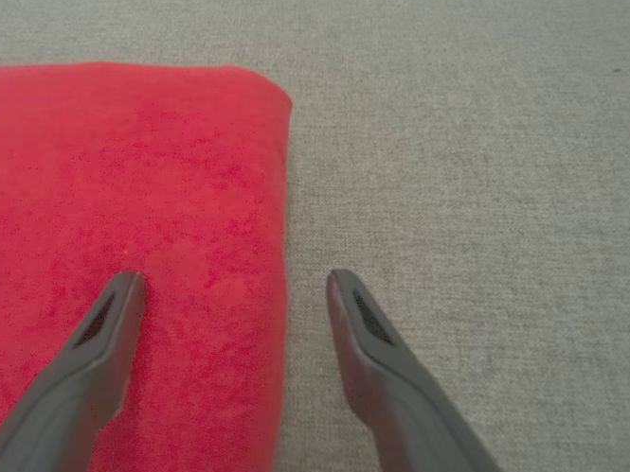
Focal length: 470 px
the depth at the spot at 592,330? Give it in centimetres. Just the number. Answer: 13.7
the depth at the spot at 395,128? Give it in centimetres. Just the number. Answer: 17.6
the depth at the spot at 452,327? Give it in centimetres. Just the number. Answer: 13.6
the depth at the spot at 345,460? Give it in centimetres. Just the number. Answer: 11.8
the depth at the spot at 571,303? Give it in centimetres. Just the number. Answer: 14.1
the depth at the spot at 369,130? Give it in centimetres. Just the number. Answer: 17.6
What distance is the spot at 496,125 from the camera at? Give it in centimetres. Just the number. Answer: 17.9
